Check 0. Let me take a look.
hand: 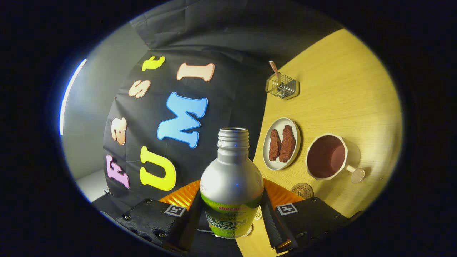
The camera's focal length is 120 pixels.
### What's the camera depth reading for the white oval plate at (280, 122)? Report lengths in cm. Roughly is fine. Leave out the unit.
39

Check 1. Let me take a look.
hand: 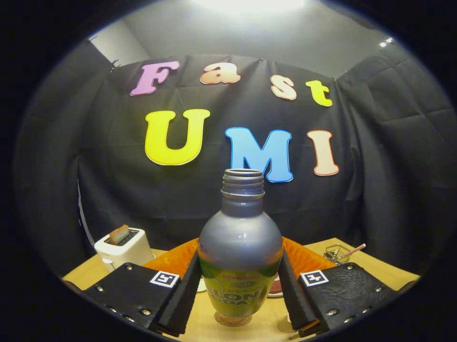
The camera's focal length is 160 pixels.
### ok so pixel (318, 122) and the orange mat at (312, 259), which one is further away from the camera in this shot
pixel (318, 122)

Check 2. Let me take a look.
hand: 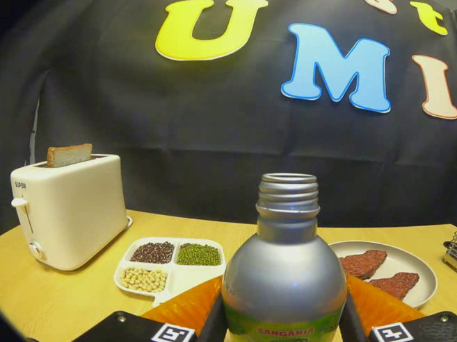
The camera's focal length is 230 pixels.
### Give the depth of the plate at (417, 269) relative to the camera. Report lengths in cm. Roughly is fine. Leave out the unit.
22

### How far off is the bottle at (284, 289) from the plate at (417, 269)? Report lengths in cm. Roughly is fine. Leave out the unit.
32

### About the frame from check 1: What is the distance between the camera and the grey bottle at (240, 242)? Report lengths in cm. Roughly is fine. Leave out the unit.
9

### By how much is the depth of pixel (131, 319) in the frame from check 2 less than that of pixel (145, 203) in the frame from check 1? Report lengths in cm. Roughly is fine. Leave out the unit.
53

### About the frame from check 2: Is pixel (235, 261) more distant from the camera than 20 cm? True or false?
false

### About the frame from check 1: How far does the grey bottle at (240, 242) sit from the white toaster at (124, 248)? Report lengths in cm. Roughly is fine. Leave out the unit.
42

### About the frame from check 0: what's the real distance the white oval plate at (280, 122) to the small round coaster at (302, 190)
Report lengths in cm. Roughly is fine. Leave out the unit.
27

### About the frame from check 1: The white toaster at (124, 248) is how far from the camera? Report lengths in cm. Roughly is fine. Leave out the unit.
31

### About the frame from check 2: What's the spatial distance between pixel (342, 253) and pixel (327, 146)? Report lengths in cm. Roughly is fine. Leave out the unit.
30

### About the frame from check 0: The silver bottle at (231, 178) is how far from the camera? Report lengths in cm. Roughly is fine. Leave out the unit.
9

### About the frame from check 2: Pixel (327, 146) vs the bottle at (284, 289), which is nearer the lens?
bottle at (284, 289)

